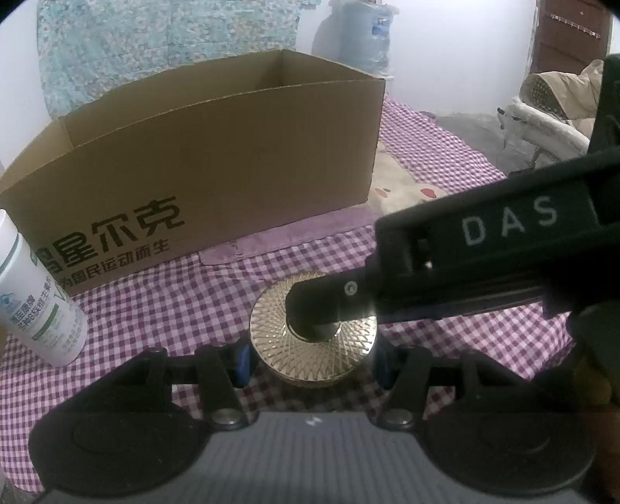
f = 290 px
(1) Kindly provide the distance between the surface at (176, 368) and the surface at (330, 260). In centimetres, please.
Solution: roughly 14.2 centimetres
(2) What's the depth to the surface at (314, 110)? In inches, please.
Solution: Somewhere near 6.4 inches.
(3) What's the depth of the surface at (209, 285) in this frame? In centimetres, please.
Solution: Estimated at 18.4 centimetres.
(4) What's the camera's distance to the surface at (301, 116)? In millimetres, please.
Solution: That's 163 millimetres.
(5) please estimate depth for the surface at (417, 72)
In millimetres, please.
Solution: Roughly 1490 millimetres from the viewpoint.
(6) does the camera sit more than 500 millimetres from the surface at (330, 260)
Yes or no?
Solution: no
